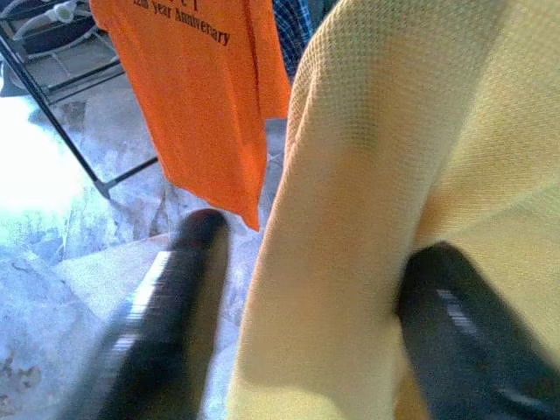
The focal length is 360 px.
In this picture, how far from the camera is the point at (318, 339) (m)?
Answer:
Maybe 0.094 m.
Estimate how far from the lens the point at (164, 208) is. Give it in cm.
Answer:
The point at (164, 208) sits about 106.5 cm away.
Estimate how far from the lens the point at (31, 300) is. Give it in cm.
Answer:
About 90.3 cm.
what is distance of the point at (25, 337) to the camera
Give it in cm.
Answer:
It's 84.6 cm away.
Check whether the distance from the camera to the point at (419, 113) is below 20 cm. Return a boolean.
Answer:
true
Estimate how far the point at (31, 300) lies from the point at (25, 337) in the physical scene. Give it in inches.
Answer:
Best guess: 3.8 in.
